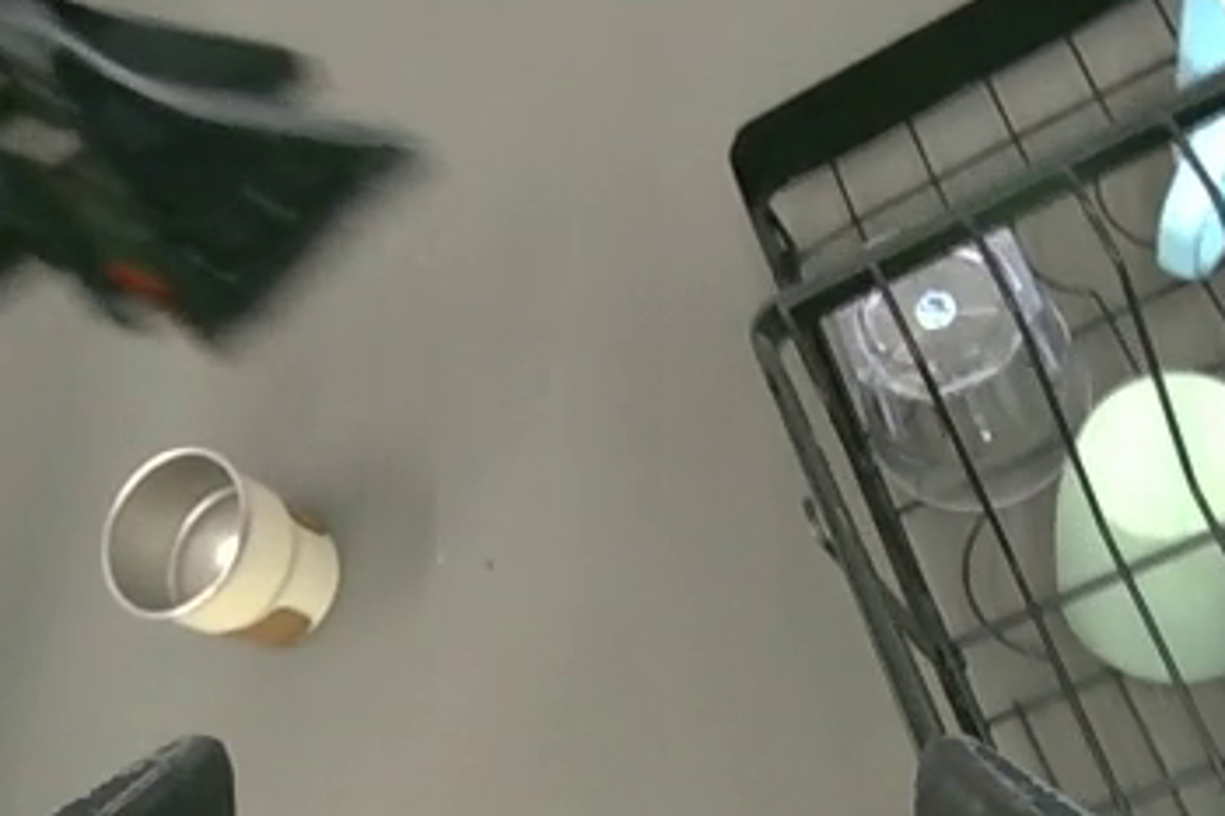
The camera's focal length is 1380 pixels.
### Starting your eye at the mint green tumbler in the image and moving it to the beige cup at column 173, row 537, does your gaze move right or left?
Left

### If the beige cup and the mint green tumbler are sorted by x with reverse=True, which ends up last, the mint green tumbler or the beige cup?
The beige cup

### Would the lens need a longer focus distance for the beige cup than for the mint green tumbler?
Yes

